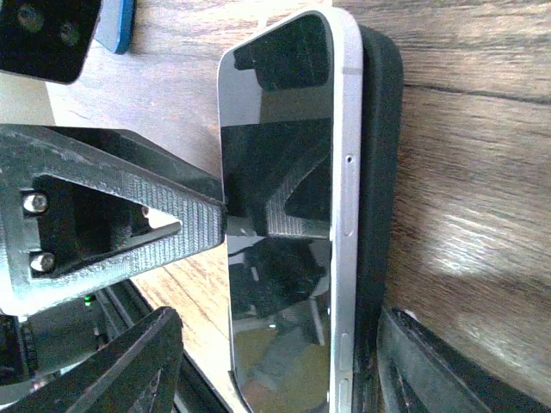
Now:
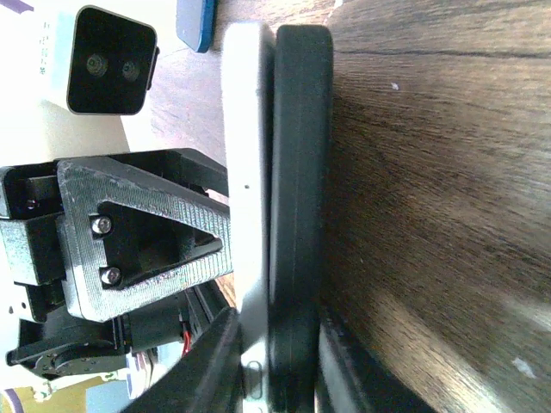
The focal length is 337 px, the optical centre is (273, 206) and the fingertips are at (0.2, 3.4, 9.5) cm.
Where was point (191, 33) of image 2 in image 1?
[107, 32]
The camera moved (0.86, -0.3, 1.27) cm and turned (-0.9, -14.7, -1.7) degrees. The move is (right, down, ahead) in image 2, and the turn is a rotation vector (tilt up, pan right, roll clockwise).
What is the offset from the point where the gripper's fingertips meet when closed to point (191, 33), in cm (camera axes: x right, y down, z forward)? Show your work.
In image 1: (107, 32)
Lens distortion: small, but the shift is too small to rely on once the turn is undone
Estimated depth ≈ 23.9 cm
Right of the camera ≈ -5.9 cm
Down from the camera ≈ -12.4 cm
Offset = (right, down, depth) - fingertips = (-5.9, -12.4, 23.9) - (0.2, 3.4, 9.5) = (-6.1, -15.8, 14.4) cm
Between the fingers? no
